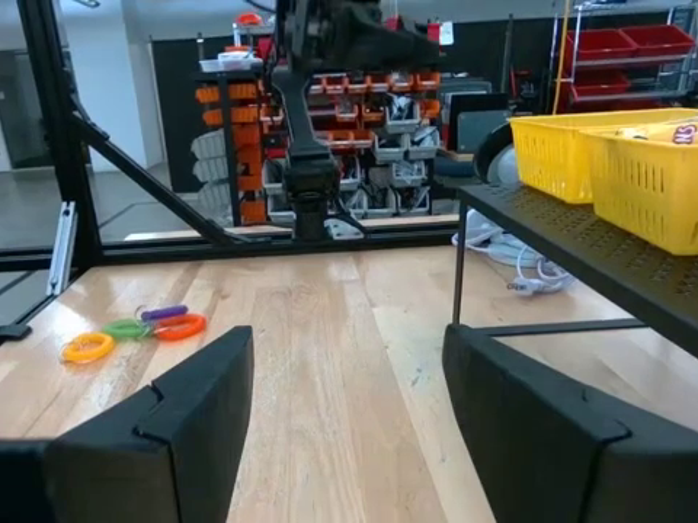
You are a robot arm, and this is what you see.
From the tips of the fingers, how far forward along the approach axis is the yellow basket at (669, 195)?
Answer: The yellow basket at (669, 195): 132 mm.
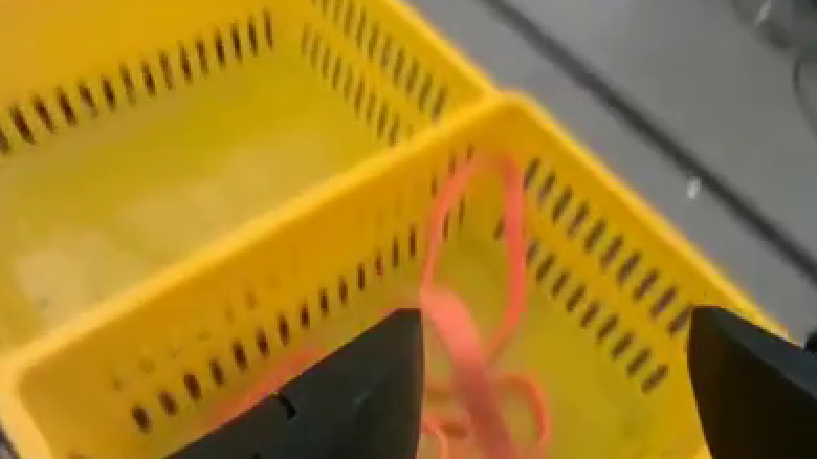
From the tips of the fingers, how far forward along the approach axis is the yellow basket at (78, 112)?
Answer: The yellow basket at (78, 112): 133 mm.
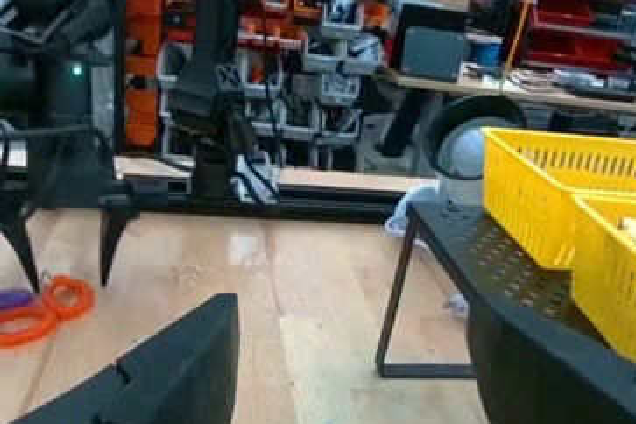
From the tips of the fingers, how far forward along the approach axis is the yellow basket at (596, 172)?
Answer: The yellow basket at (596, 172): 302 mm.
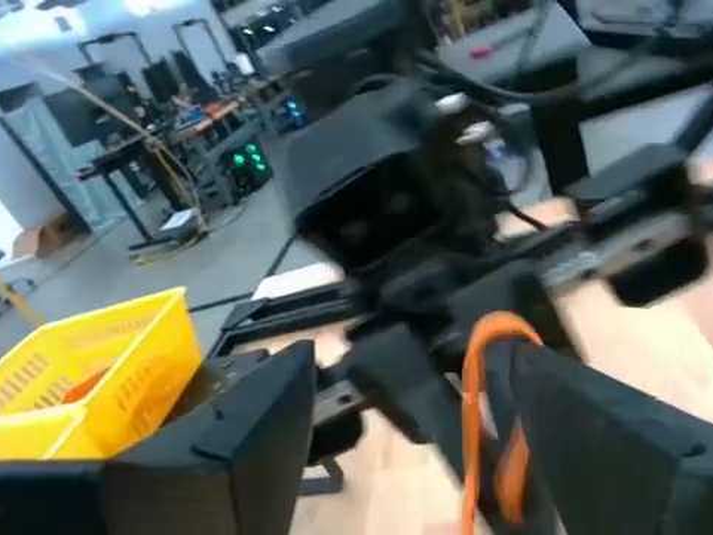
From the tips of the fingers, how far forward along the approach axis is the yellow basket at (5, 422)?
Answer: The yellow basket at (5, 422): 118 mm.
